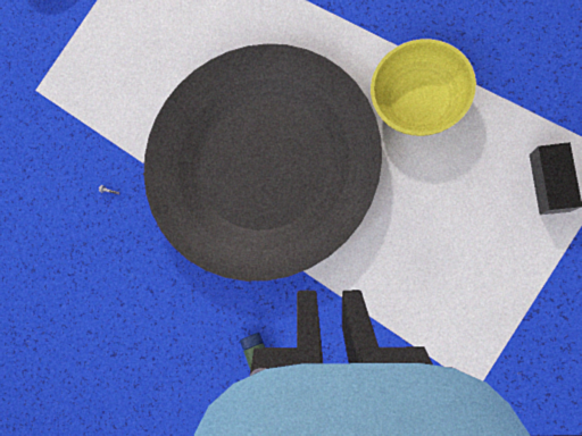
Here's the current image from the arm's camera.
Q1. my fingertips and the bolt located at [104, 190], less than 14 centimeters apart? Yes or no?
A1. no

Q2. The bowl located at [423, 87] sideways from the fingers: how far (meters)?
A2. The lateral shift required before the jaws line up with the bowl located at [423, 87] is 0.098 meters to the right.

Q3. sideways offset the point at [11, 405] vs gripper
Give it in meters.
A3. The TCP must translate sideways to align with the point at [11, 405], by 0.275 meters to the left.

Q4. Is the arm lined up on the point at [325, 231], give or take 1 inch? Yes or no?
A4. no

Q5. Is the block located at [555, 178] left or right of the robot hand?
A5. Compared with the jaws, the block located at [555, 178] is off to the right.

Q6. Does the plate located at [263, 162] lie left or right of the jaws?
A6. With respect to the fingers, the plate located at [263, 162] is located on the left.

